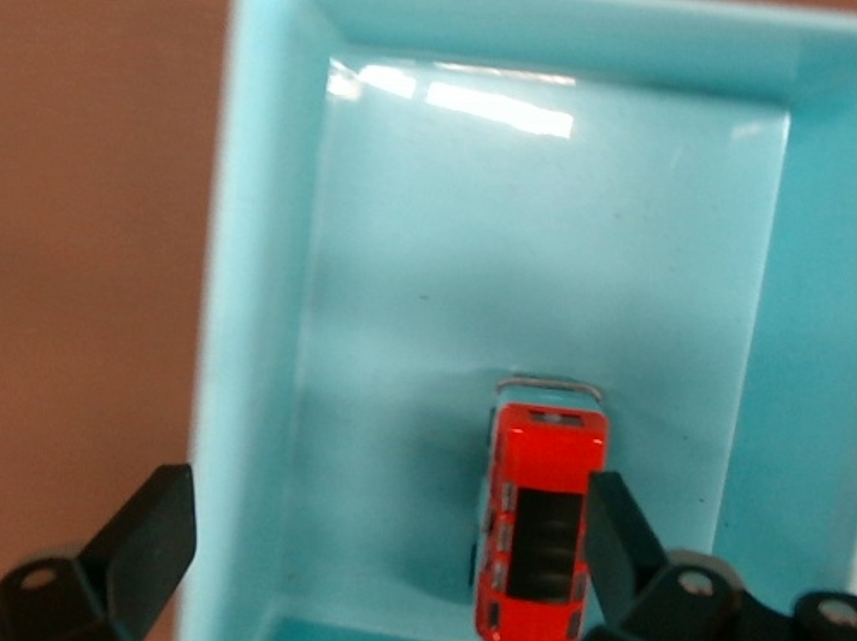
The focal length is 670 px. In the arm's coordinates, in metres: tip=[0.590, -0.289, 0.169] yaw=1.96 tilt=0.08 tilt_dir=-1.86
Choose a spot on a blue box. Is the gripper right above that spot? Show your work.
Blue box: at (664, 199)
Spot straight below the gripper: (437, 342)
Error right in the picture ≈ 0.111 m
Error up in the picture ≈ 0.070 m
Picture right, in the arm's axes = (cos(yaw), sin(yaw)) = (cos(1.96), sin(1.96)) = (-0.379, 0.925)
Picture up, in the arm's axes = (-sin(yaw), cos(yaw)) = (-0.925, -0.379)
Move = error right · picture right + error up · picture up = 0.111 · (-0.379, 0.925) + 0.070 · (-0.925, -0.379) = (-0.107, 0.076) m
New position = tip + move = (0.590, -0.289) + (-0.107, 0.076) = (0.483, -0.213) m
Distance to move = √((-0.107)² + 0.076²) = 0.131 m
Lined up (within 0.02 m)? 0.131 ≥ 0.02, so no
